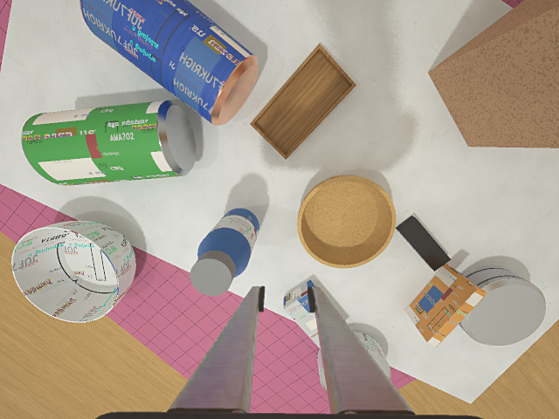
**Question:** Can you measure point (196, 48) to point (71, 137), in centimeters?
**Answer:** ~12.2 centimetres

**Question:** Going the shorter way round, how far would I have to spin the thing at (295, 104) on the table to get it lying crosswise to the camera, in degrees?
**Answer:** ~46°

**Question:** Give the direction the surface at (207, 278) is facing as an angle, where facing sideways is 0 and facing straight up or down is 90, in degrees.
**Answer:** ~90°

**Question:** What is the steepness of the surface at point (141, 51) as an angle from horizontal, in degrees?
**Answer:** ~34°

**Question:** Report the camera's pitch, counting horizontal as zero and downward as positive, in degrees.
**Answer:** ~74°

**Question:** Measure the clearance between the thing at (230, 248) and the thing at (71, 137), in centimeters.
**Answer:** ~5.4 centimetres

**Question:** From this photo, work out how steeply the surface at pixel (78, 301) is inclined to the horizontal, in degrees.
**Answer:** ~78°

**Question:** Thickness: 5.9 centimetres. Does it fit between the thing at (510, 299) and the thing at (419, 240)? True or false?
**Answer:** false

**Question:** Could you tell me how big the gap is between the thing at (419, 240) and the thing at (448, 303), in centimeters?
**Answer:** ~0.7 centimetres

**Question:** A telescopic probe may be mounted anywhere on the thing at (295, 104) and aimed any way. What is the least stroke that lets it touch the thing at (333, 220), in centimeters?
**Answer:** ~4.0 centimetres

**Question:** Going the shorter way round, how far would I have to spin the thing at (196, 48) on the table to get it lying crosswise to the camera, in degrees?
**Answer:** ~37°

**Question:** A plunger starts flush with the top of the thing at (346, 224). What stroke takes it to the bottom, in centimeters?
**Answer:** ~2.5 centimetres

